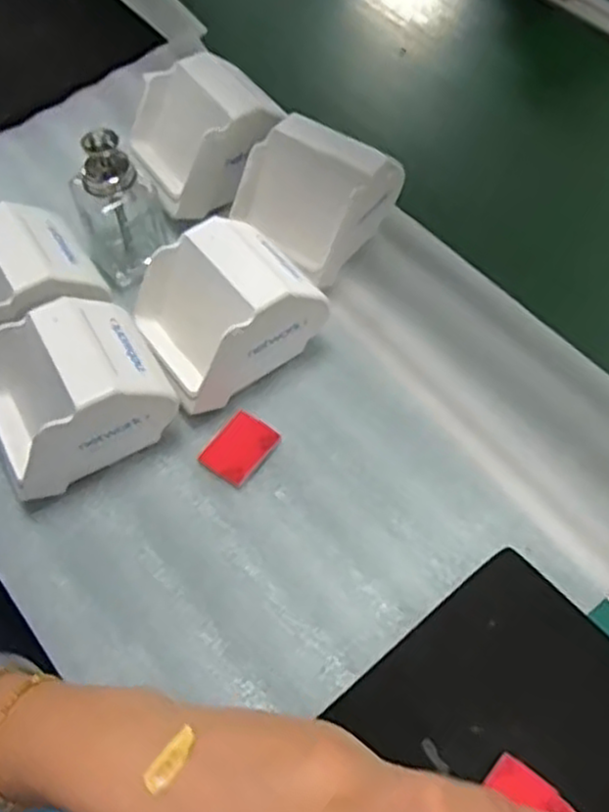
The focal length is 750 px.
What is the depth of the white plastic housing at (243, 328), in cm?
52.8
